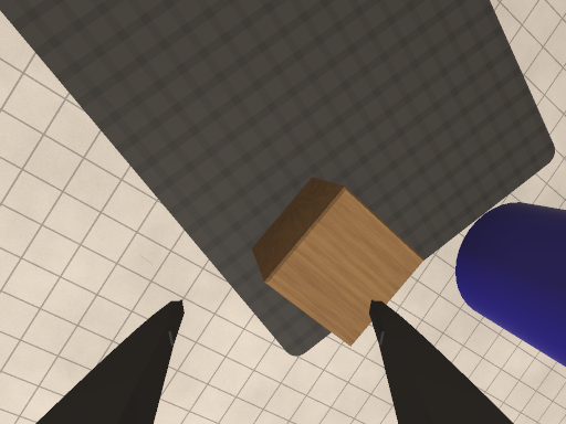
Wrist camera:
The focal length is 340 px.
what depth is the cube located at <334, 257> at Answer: around 5.9 inches
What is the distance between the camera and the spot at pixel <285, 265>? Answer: around 5.8 inches
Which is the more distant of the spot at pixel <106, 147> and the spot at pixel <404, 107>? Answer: the spot at pixel <404, 107>
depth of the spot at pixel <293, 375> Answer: around 8.6 inches
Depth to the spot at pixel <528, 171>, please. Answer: around 8.9 inches
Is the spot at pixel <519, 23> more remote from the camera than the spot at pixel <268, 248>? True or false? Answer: true
